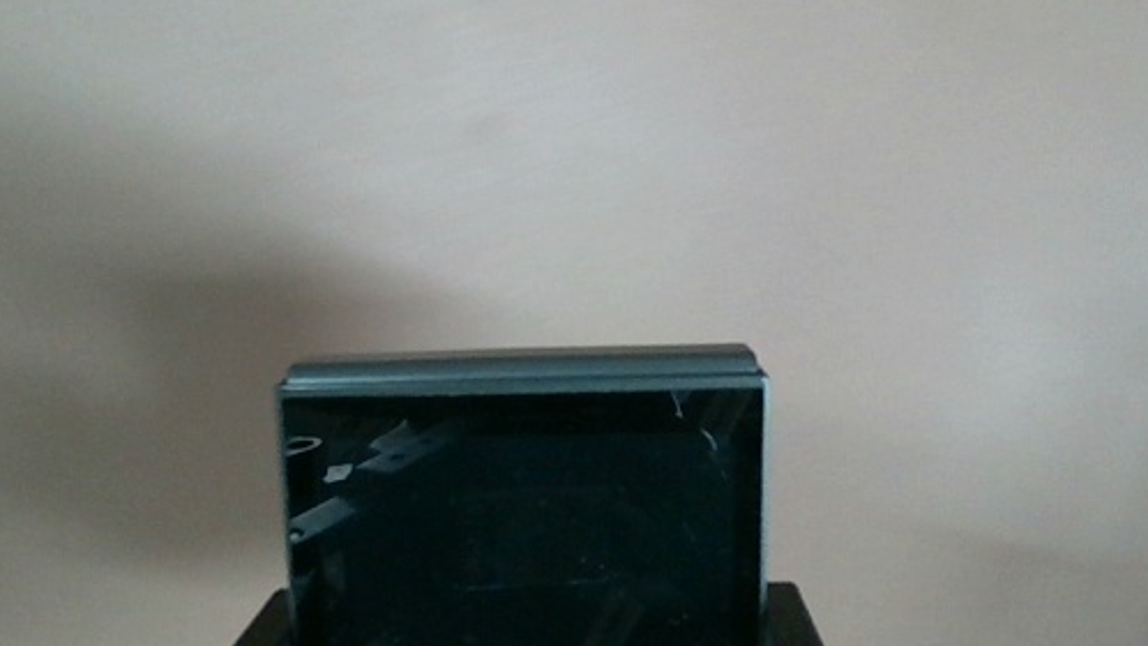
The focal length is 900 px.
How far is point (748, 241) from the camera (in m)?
0.298
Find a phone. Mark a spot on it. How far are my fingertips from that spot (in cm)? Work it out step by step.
Where the fingertips would meet: at (538, 615), depth ≈ 16.4 cm
Phone: at (524, 531), depth ≈ 13.3 cm
Ahead = object depth − fingertip depth = 13.3 − 16.4 = -3.1 cm
Right of the fingertips ≈ 0.0 cm
Down from the fingertips ≈ -2.4 cm
Straight-line distance = √(ahead² + right² + down²) = √((-3.1)² + 0.0² + (-2.4)²) = 3.9 cm
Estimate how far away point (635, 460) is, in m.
0.132
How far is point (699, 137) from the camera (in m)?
0.286
